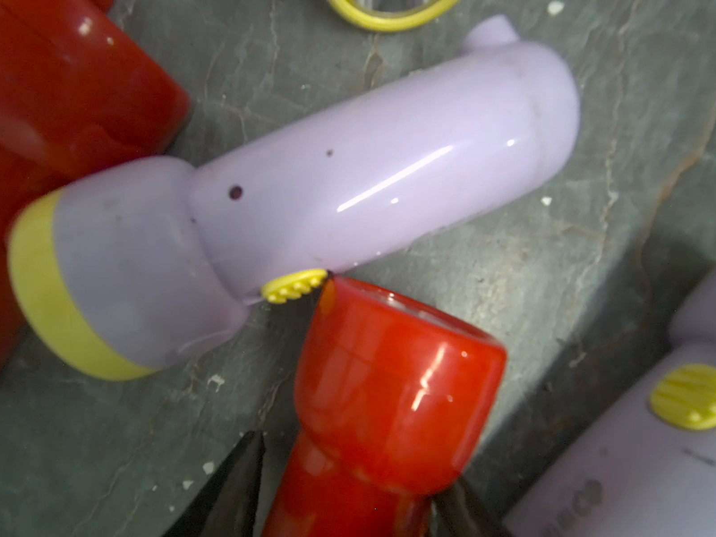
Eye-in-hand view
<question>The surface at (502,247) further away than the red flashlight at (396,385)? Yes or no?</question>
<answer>yes</answer>
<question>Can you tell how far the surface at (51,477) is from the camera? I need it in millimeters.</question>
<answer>Its depth is about 94 mm.</answer>
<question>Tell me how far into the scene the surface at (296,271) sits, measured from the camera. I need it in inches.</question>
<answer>Depth: 2.6 in.</answer>
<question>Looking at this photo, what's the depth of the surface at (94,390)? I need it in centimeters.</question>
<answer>It's about 9.5 cm away.</answer>
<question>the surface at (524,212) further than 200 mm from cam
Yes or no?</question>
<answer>no</answer>
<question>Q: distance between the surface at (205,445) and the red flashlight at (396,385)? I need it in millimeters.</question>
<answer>Around 79 mm, point to point.</answer>
